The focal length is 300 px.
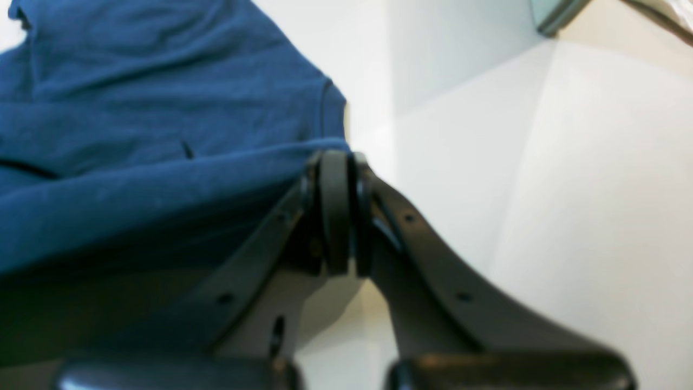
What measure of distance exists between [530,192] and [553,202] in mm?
22

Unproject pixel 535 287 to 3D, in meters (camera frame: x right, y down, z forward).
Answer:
(0.155, 0.076, 0.244)

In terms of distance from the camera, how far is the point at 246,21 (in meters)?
0.249

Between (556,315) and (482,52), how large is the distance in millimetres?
250

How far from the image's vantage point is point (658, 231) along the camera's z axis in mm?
271

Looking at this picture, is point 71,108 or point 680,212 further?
point 680,212

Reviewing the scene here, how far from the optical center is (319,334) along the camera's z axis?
21.7 cm

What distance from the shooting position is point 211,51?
9.14 inches

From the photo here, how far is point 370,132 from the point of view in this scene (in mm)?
261

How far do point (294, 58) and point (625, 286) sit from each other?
343mm

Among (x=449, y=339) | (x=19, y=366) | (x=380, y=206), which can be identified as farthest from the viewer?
(x=19, y=366)

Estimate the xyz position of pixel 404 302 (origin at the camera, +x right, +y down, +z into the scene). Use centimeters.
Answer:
(1.4, 2.7, 7.5)

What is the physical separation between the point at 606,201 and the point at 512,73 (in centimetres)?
14.9

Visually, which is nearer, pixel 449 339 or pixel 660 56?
pixel 449 339

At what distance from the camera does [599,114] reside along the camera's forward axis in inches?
11.61

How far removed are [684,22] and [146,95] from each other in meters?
0.583

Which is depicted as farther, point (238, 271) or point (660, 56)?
point (660, 56)

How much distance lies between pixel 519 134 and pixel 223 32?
0.274 metres

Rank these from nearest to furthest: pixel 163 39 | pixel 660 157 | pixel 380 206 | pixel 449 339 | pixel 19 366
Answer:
pixel 449 339, pixel 380 206, pixel 19 366, pixel 163 39, pixel 660 157

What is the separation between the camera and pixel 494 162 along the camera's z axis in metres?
0.268

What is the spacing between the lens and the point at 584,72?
306mm

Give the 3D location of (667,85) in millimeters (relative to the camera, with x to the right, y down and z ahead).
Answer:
(349, -120, 317)

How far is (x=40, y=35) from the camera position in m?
0.213
